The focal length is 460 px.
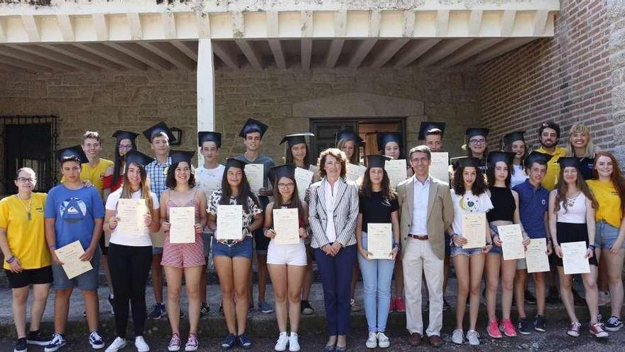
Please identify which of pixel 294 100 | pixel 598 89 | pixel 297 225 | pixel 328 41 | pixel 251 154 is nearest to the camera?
pixel 297 225

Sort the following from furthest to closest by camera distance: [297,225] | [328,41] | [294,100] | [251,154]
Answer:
[294,100]
[328,41]
[251,154]
[297,225]

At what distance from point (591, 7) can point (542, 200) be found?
120 inches

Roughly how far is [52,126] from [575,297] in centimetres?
914

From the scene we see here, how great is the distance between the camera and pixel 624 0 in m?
5.40

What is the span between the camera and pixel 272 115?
905 cm

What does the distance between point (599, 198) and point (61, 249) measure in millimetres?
5133

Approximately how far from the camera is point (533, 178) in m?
4.54

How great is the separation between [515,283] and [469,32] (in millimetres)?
3646

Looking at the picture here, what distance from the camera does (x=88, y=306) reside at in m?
4.30

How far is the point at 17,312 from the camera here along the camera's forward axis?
4.20 metres

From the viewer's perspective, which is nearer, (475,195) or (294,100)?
(475,195)

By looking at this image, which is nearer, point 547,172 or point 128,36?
point 547,172

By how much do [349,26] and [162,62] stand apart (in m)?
3.88

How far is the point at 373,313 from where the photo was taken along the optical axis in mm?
4215

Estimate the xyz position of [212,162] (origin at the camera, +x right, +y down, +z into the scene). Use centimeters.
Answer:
(-107, -14, 491)

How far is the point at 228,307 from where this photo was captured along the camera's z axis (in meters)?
4.23

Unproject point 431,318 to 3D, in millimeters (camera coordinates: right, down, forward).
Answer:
(1098, 1311, 4266)

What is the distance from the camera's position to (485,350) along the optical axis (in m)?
4.20

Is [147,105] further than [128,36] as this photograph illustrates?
Yes

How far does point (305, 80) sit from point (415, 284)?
575cm

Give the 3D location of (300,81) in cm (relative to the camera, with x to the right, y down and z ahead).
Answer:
(-23, -186, 909)

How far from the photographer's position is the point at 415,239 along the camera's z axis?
420 cm
